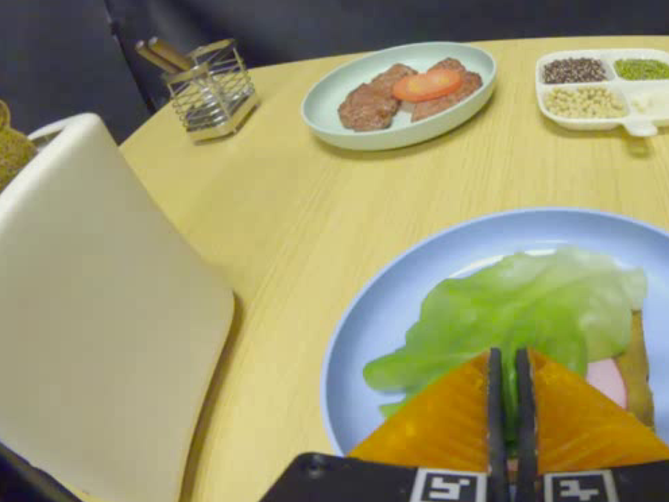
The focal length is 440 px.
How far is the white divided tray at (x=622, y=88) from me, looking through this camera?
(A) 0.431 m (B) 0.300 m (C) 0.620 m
(B)
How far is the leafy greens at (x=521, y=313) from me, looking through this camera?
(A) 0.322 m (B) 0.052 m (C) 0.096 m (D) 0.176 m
(D)
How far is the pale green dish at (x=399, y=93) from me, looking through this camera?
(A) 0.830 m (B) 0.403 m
(B)
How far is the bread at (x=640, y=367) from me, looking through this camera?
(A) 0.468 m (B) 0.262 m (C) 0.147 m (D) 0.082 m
(C)
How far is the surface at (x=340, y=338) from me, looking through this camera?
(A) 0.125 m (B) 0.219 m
(B)
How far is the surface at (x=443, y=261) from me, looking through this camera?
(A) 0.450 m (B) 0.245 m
(B)
